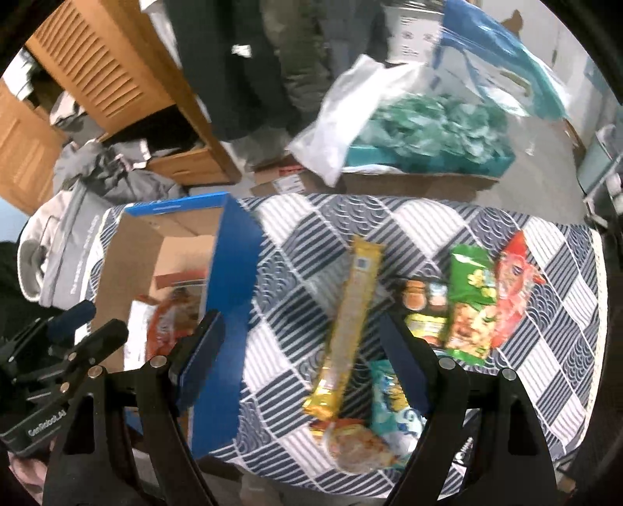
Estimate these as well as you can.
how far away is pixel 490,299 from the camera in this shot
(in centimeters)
Depth: 19.1 centimeters.
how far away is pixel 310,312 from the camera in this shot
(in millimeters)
281 millimeters.
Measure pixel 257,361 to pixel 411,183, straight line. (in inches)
They're about 16.0 inches apart.
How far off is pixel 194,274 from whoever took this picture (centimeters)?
Depth: 26.8 centimeters.
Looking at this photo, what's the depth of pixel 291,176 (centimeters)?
Roughly 64.7 centimeters from the viewpoint.
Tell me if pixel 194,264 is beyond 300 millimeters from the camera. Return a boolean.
True
